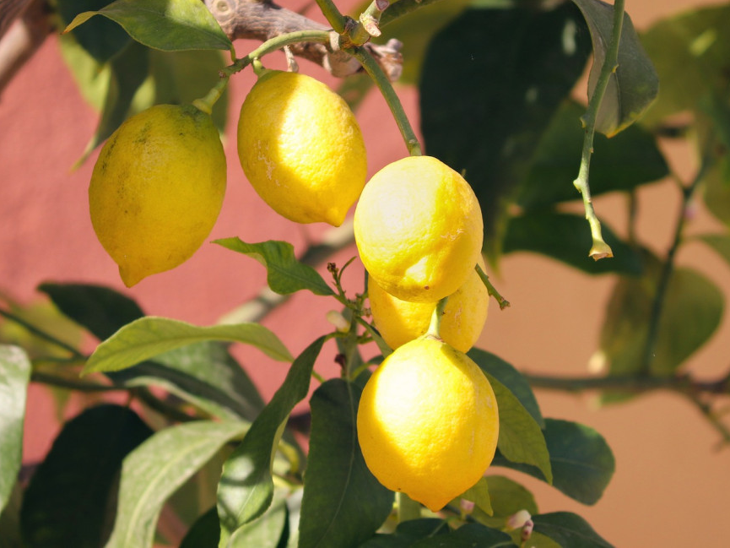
What's the as-the-crow-flies distance from the lemon at (x=156, y=188) to pixel (x=275, y=101)?
=> Approximately 66 millimetres.
Between pixel (x=427, y=181) and pixel (x=258, y=110), what's the distance?
=> Approximately 93 millimetres.
Camera distance of the lemon at (x=156, y=188)?
=> Approximately 564 millimetres.
distance camera pixel (x=160, y=151)
=> Approximately 569 millimetres.
Distance of pixel (x=258, y=110) from the lens?
=> Approximately 583 millimetres.
Quick one: depth of pixel (x=427, y=181)?
=> Approximately 541 millimetres.
What's the z-distance of pixel (x=275, y=101) from the camera?
=> Approximately 580 millimetres.
